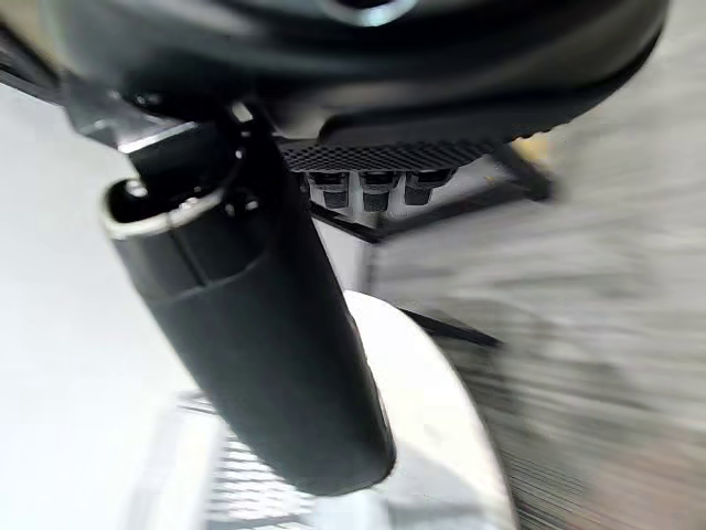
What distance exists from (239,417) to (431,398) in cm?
44.1

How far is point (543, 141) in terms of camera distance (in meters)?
0.764

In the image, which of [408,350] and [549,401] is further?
[549,401]

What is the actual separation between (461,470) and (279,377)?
42.2 cm

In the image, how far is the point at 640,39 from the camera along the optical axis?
46 millimetres

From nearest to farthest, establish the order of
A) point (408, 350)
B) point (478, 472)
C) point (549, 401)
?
1. point (478, 472)
2. point (408, 350)
3. point (549, 401)

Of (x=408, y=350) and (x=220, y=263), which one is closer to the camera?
(x=220, y=263)

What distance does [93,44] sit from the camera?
0.139ft

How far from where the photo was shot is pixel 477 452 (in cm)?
38.8

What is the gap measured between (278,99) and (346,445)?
2.95 inches

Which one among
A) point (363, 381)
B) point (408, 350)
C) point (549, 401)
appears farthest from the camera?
point (549, 401)

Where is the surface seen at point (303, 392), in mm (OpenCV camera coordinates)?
(-10, 24, 67)

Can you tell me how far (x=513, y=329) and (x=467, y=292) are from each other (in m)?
0.173

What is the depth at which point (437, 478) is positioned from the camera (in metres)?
0.423

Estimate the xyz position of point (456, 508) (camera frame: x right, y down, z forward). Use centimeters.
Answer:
(12.0, 27.1, 38.8)

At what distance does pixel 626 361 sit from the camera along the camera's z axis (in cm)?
59.7

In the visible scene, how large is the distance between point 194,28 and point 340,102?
2.0 cm

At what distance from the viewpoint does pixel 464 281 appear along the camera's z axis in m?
0.947

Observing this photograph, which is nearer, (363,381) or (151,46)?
(151,46)

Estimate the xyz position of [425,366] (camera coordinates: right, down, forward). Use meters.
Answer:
(0.106, 0.134, 0.490)

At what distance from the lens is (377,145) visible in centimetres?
6.3

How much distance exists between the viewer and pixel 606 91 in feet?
0.173

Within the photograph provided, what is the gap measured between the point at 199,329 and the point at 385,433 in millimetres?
61
